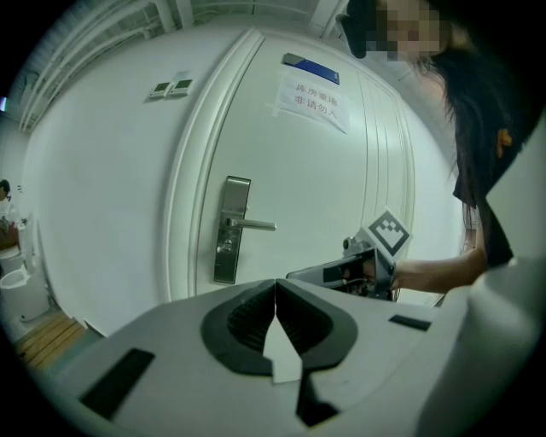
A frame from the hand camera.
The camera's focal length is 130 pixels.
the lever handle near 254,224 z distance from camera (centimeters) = 32.2
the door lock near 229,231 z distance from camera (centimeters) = 36.0
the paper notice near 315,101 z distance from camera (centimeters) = 39.8
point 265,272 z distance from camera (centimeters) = 39.8
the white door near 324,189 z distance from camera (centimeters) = 42.0
